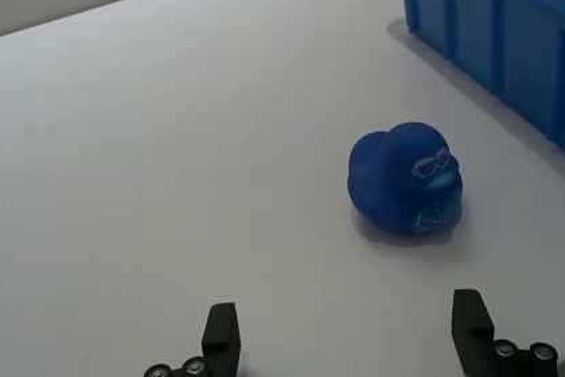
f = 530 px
Planning a pinch grasp: is the small blue rounded duck-like toy narrower than the 58 millimetres finger gap?
Answer: Yes.
Give me the depth of the small blue rounded duck-like toy. Report lengths in mm. Answer in a sentence.
Answer: The camera is 196 millimetres from the small blue rounded duck-like toy.
distance camera the box
Report lengths in mm. Tell me briefly.
Answer: It's roughly 220 millimetres from the lens.
Measure the straight-line distance from the small blue rounded duck-like toy @ (409, 181) to the box @ (557, 78). Report lengths in mm. Tell me briefly.
Answer: Close to 81 millimetres.
